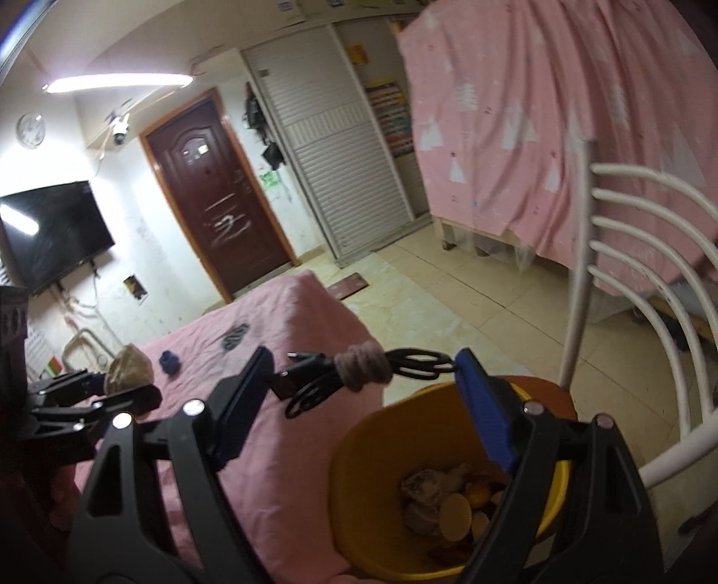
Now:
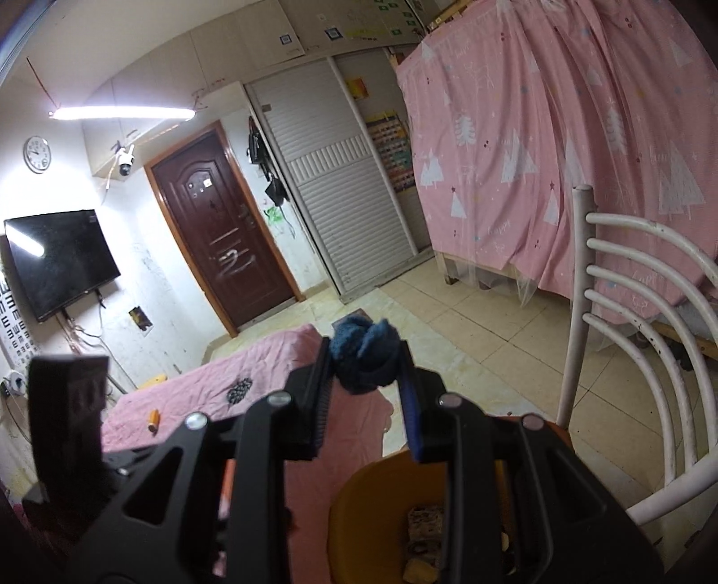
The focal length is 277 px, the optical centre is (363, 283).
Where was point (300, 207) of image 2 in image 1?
[297, 171]
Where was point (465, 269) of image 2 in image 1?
[462, 235]
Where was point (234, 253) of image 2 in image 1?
[229, 218]
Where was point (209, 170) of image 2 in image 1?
[205, 137]
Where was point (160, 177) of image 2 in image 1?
[155, 145]
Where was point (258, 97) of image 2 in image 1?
[256, 63]
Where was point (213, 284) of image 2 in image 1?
[208, 251]
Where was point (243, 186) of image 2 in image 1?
[239, 151]
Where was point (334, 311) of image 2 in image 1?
[330, 275]
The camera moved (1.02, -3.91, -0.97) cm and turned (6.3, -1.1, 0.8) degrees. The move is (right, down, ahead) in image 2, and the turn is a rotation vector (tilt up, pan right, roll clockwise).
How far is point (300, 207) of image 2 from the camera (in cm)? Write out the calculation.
Same point in image 1: (297, 171)
Lens distortion: too large to triangulate
Depth ~ 198.7 cm
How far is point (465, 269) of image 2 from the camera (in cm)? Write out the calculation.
Same point in image 1: (462, 235)
Lens distortion: small
With the camera's turn undone = (462, 235) rotated by (-6.3, 1.1, -0.8) degrees = (466, 264)
Disparity in y = 264 - 269 = -5 px, too small to triangulate
Depth ~ 167.7 cm
